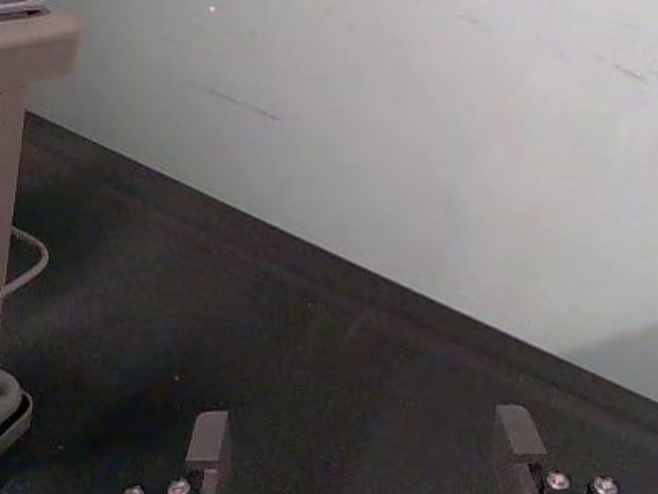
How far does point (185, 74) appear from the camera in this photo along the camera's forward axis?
0.739m

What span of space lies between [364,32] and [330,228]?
0.230 meters

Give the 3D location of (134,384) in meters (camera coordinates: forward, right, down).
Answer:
(0.297, -0.086, 0.061)

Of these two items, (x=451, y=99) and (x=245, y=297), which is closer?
(x=245, y=297)

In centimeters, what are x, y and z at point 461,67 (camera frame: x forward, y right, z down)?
(65.0, 13.3, -18.0)

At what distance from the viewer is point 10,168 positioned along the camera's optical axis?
0.577 ft

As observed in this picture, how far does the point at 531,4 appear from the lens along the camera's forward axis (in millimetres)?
606

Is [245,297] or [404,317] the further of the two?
[404,317]

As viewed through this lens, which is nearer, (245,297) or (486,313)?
(245,297)

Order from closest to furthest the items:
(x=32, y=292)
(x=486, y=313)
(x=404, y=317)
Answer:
(x=32, y=292), (x=404, y=317), (x=486, y=313)

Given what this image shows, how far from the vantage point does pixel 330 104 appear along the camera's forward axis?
70.5 cm

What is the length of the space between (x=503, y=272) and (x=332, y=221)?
0.653 ft

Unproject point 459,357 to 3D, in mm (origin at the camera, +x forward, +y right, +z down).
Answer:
(394, 76, 64)

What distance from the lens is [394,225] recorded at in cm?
74.8

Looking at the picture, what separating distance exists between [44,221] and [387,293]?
0.689 ft

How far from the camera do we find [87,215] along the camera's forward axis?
0.390 meters

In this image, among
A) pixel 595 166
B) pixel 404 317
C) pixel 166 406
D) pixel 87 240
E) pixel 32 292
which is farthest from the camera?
pixel 595 166

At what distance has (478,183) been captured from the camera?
697 millimetres

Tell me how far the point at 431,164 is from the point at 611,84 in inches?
7.60

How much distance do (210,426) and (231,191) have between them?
0.653 meters

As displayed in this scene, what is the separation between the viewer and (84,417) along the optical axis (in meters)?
0.272

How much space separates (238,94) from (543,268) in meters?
0.387

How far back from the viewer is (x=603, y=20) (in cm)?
59.5
